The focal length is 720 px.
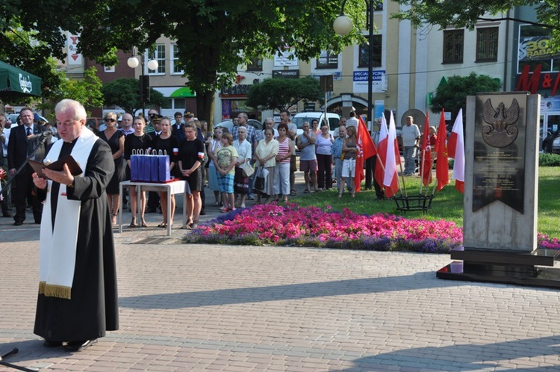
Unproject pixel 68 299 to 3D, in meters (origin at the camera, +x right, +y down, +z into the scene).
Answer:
(-1.68, 0.90, 5.70)

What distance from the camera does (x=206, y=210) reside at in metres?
15.6

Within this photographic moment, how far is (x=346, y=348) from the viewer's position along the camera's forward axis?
5.93 meters

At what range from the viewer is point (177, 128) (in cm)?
1652

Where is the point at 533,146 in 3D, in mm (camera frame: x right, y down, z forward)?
(2943, -464, 8352)

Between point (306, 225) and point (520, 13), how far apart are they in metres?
35.0

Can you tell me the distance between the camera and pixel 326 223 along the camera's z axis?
38.3 feet

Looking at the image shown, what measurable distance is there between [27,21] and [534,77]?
31276 millimetres

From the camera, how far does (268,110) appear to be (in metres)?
46.9

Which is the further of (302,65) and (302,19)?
(302,65)

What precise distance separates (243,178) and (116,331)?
9.01 meters

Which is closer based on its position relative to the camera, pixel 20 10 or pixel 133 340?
pixel 133 340

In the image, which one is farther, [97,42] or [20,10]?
[97,42]

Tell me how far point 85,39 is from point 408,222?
13.1m

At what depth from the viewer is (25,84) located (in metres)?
14.4

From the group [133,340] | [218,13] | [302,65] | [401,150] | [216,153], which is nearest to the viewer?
[133,340]

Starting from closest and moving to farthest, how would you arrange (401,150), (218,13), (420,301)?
(420,301)
(218,13)
(401,150)

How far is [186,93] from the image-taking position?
177ft

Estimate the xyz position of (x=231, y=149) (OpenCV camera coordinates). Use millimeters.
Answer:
(-985, -744, 14484)

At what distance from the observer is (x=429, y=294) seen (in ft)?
25.6

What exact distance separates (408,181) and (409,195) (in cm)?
366

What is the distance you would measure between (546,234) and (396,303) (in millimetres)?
4920

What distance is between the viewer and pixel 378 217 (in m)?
12.0
